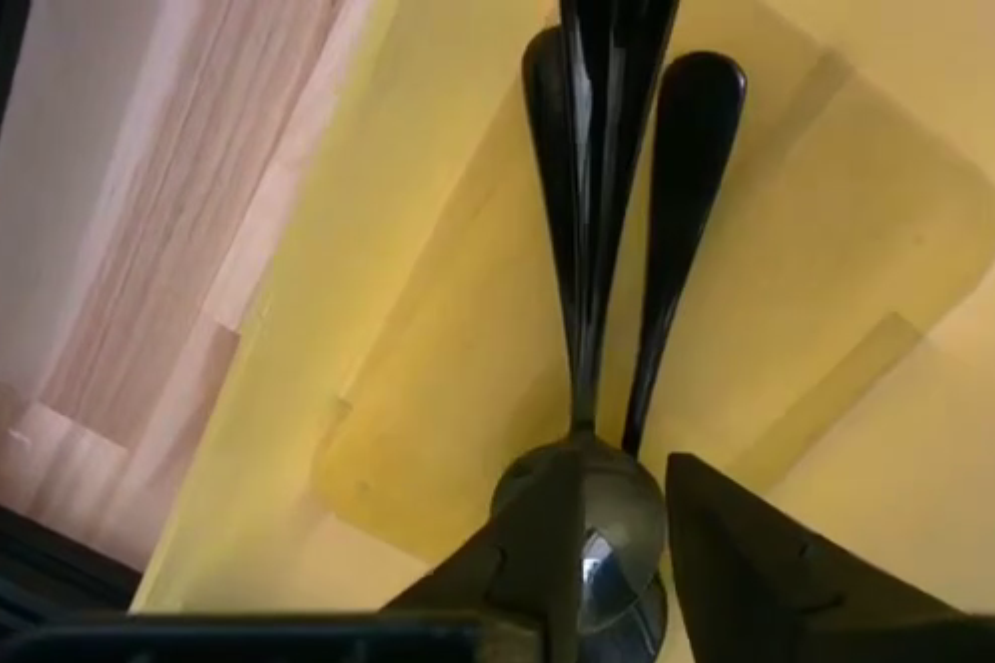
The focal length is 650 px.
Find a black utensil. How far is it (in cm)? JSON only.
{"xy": [706, 82], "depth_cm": 12.3}
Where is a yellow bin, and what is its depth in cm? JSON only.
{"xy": [932, 376], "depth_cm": 15.4}
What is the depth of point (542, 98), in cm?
12.2
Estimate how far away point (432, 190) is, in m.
0.14
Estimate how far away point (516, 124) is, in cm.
13.4
